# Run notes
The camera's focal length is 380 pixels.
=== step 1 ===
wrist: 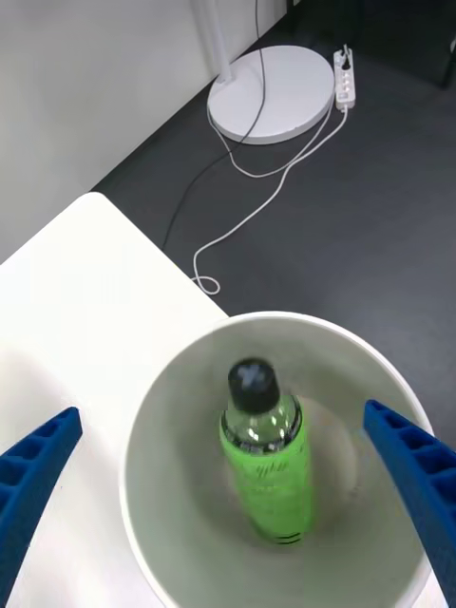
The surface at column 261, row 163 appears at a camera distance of one hundred fifty-seven centimetres.
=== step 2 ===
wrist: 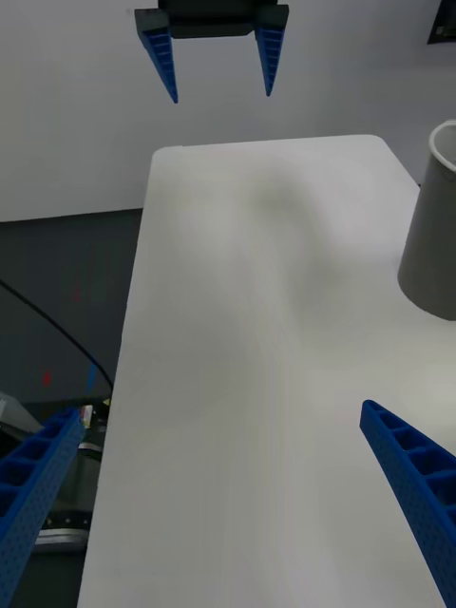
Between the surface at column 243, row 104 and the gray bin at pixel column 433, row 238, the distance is one hundred forty-eight centimetres.
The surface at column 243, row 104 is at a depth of one hundred seventy centimetres.
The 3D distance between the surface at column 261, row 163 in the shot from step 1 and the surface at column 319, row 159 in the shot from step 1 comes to twenty-four centimetres.
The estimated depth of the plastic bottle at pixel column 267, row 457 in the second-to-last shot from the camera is twenty-eight centimetres.
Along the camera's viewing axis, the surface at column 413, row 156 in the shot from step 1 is one hundred forty-one centimetres out.
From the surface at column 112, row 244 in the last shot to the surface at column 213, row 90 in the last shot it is eighty-seven centimetres.
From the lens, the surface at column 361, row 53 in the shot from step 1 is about one hundred sixty-nine centimetres away.
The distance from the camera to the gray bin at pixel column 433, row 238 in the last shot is fifty centimetres.
